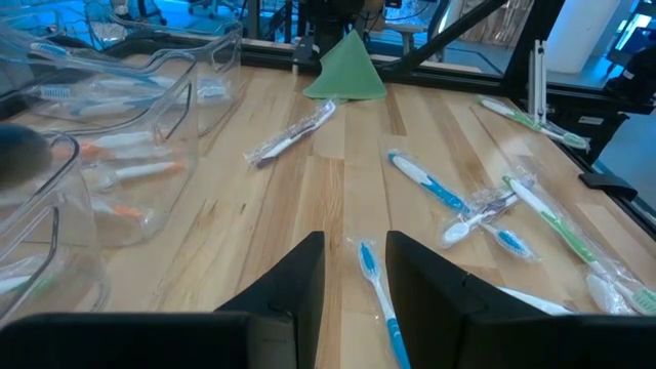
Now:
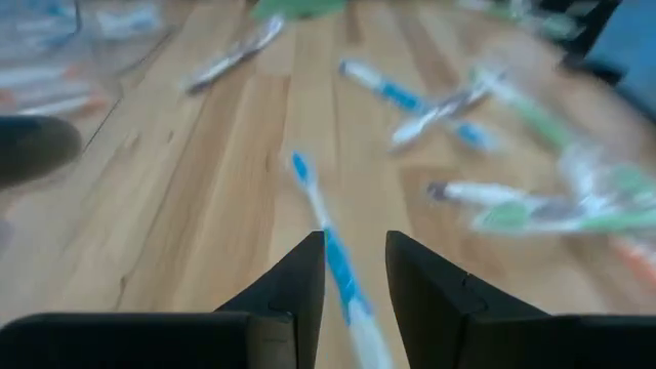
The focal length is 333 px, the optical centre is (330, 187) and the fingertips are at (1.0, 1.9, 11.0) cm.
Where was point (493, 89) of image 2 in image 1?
[524, 198]
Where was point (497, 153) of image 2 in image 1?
[533, 261]
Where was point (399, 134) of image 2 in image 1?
[449, 233]
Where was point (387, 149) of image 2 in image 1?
[439, 244]
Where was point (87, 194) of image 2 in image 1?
[173, 258]
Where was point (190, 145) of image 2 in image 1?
[261, 219]
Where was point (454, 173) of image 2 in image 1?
[497, 278]
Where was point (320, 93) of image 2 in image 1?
[372, 180]
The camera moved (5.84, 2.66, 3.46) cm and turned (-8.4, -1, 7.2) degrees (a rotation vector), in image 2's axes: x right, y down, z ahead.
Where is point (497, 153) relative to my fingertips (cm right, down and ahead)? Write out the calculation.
Same point in image 1: (533, 261)
Lens distortion: small
Corrected for the turn = (533, 261) rotated by (8.4, 1, -7.2) degrees = (542, 186)
Shift in x = 542 - 497 = 45 px
Pixels from centre = 542 - 330 = 212 px
Depth = (focal length * move right - pixels from centre * move ahead) / shift = (333 * 5.84 - 212 * 3.46) / 45 = (1944.72 - 733.52) / 45 = 1211.2 / 45 = 26.9 cm
Right of the camera = (x - centre x) * depth / focal length = (497 - 330) * 26.9 / 333 = 13.5 cm
Down from the camera = (y - centre y) * depth / focal length = (153 - 187) * 26.9 / 333 = -2.7 cm
Offset = (right, down, depth) - fingertips = (13.5, -2.7, 26.9) - (1.0, 1.9, 11.0) = (12.5, -4.6, 15.9) cm
Would the fingertips close on that exact spot? no
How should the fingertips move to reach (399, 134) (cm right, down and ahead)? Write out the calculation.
Same point in image 1: (449, 233)
Lens distortion: small
Corrected for the turn = (449, 233) rotated by (8.4, 1, -7.2) degrees = (457, 169)
Shift in x = 457 - 399 = 58 px
Pixels from centre = 457 - 330 = 127 px
Depth = (focal length * move right - pixels from centre * move ahead) / shift = (333 * 5.84 - 127 * 3.46) / 58 = (1944.72 - 439.42) / 58 = 1505.3 / 58 = 26.0 cm
Right of the camera = (x - centre x) * depth / focal length = (399 - 330) * 26.0 / 333 = 5.4 cm
Down from the camera = (y - centre y) * depth / focal length = (134 - 187) * 26.0 / 333 = -4.1 cm
Offset = (right, down, depth) - fingertips = (5.4, -4.1, 26.0) - (1.0, 1.9, 11.0) = (4.4, -6.0, 15.0) cm
Would the fingertips close on that exact spot? no
